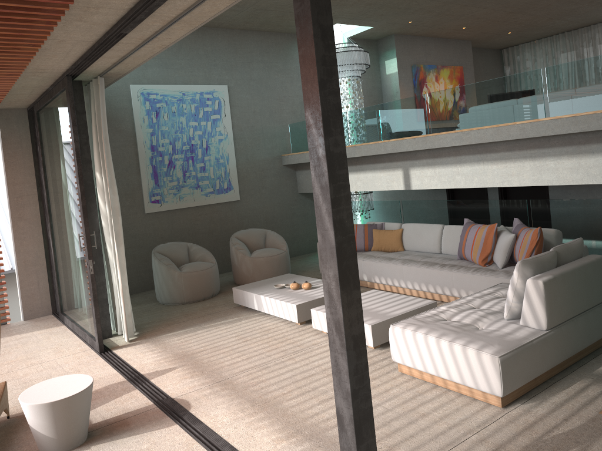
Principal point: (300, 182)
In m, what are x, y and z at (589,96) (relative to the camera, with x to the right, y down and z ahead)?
(3.03, -0.90, 5.46)

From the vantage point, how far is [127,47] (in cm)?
466

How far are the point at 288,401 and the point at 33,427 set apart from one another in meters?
1.74

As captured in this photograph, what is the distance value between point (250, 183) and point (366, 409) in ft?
23.8

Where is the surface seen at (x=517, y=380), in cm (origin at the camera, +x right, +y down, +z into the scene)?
(143, 132, 344)

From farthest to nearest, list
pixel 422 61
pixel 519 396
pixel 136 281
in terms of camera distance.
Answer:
pixel 422 61, pixel 136 281, pixel 519 396

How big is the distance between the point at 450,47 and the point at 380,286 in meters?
7.40

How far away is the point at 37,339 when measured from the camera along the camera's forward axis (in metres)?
6.28

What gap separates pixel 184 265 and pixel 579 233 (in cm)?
518

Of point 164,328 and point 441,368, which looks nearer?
point 441,368

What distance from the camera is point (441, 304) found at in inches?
232

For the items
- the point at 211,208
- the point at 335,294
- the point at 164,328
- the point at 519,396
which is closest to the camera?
the point at 335,294

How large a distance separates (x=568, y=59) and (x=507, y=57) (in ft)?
5.57

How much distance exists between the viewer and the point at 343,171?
2.34m

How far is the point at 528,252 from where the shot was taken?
5328 mm

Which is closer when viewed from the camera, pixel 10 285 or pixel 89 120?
pixel 89 120

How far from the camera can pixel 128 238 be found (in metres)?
8.12

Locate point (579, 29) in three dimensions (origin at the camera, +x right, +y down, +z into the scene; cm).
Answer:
(667, -365, 1242)

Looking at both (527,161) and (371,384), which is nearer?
(371,384)

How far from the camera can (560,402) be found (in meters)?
3.43

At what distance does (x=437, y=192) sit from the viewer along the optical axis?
31.0 feet

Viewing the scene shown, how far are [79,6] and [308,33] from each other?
1.98 meters

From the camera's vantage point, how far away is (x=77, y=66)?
5.02 metres
